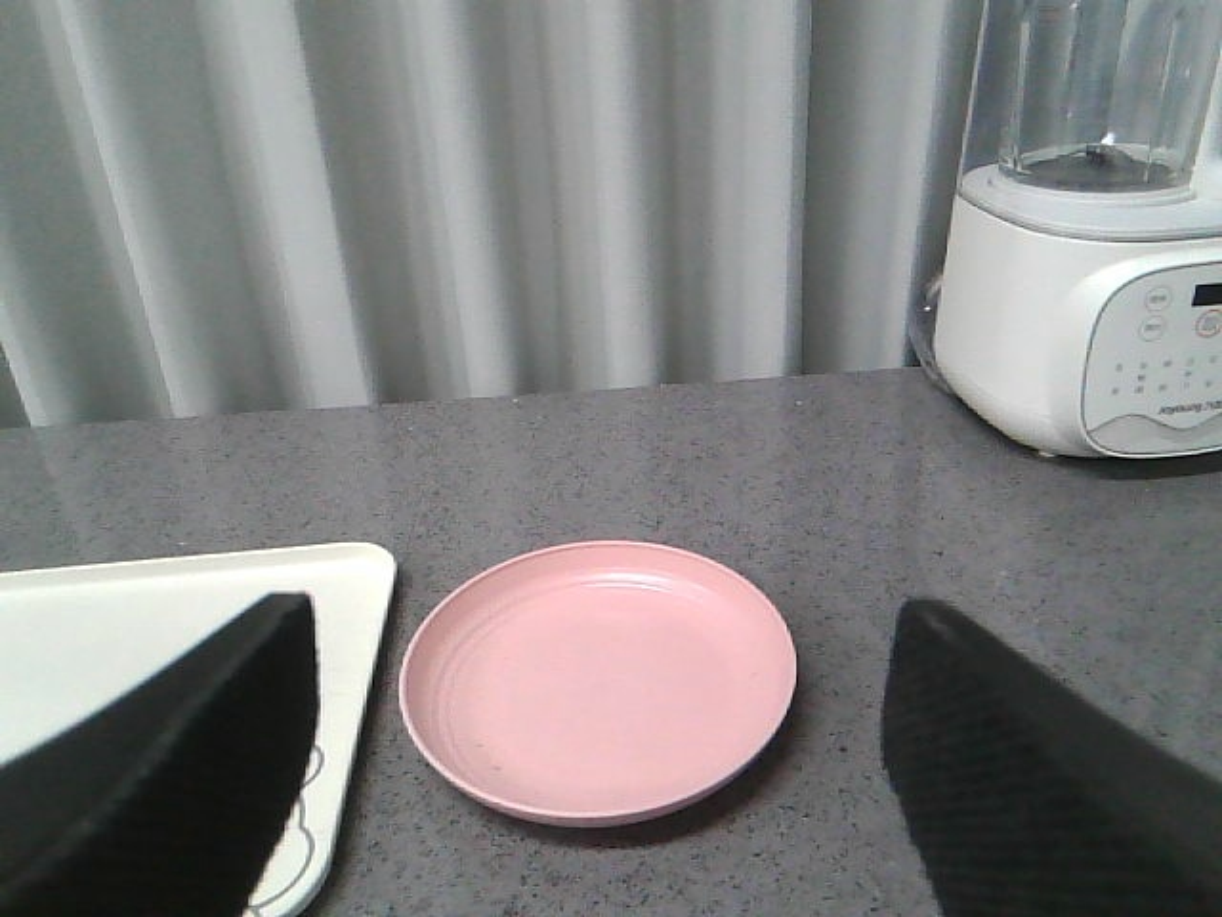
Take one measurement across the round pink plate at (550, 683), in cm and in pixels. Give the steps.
Real size ≈ 19.0 cm
Opposite edges: (400, 683), (793, 683)
Size in pixels = 793 − 400 = 393 px
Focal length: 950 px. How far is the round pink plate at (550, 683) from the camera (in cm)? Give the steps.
Depth = focal length × real size ÷ size in pixels = 950 × 19.0 ÷ 393 = 45.9 cm
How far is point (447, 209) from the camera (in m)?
0.756
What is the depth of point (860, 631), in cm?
52.2
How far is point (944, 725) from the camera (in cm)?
10.6
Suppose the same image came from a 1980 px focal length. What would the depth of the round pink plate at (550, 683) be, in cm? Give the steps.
Depth = focal length × real size ÷ size in pixels = 1980 × 19.0 ÷ 393 = 95.7 cm
